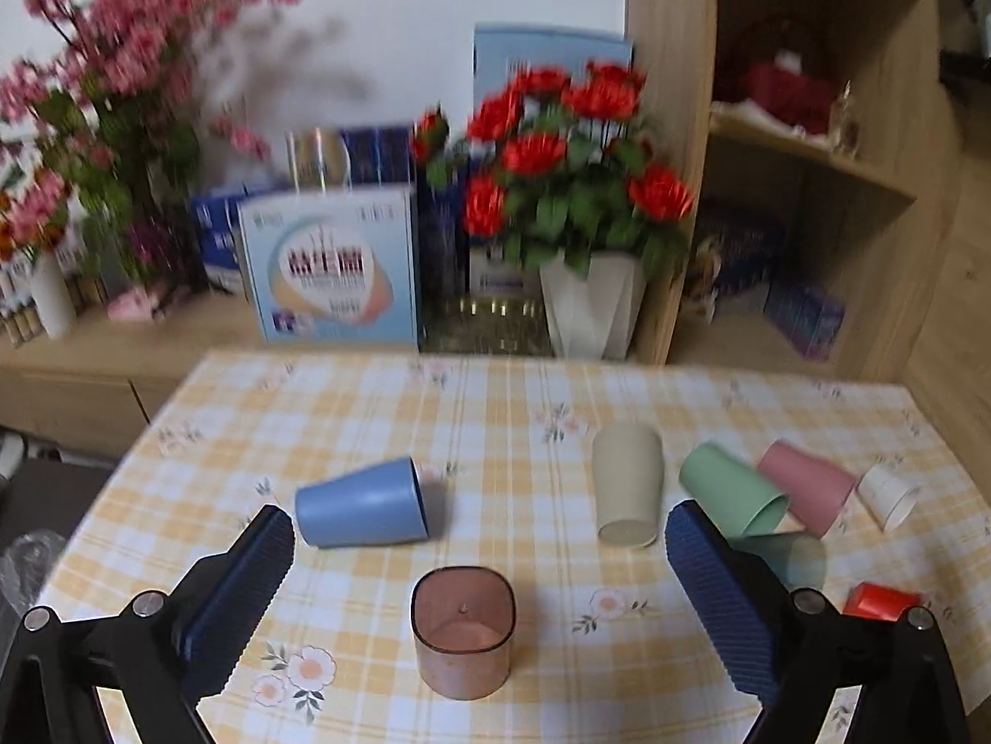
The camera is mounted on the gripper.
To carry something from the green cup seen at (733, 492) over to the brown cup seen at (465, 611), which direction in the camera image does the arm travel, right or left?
left
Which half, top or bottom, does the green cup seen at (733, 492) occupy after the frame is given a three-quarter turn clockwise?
top
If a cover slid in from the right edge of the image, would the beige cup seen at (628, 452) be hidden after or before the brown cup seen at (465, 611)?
before
